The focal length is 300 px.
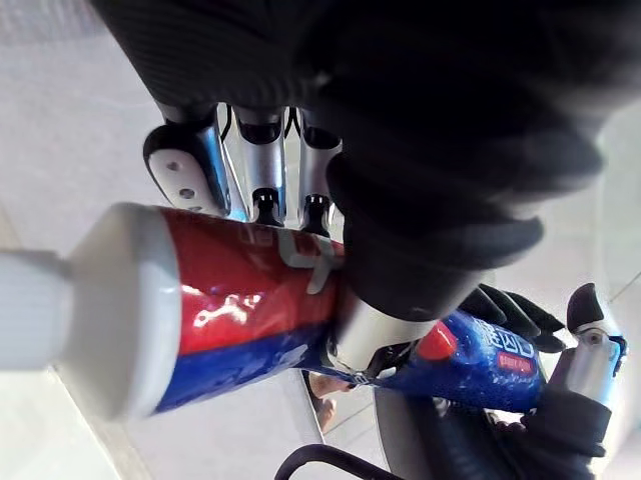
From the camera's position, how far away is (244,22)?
5.4 centimetres

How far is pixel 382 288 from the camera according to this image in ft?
0.238

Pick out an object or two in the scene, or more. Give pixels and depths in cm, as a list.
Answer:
- white cap [30,309]: 5.3 cm

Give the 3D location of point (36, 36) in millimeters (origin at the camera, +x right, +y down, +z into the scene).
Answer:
(-350, -255, 353)

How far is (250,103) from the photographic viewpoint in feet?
0.228

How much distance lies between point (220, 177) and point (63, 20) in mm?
460

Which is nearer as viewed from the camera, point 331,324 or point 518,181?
point 518,181

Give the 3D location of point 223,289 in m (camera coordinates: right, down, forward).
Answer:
(-0.023, 0.009, 0.067)

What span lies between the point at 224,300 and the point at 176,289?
10mm

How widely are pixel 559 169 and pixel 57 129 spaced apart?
516 mm

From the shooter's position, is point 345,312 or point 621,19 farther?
point 345,312

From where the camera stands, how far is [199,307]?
0.065 metres

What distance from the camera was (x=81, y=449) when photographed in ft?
1.079

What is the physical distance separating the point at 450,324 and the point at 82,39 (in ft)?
1.725

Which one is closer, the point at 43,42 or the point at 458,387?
the point at 458,387

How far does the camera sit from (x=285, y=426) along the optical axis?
0.571 m

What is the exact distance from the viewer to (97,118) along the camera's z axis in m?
0.394

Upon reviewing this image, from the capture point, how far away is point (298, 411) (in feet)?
1.904
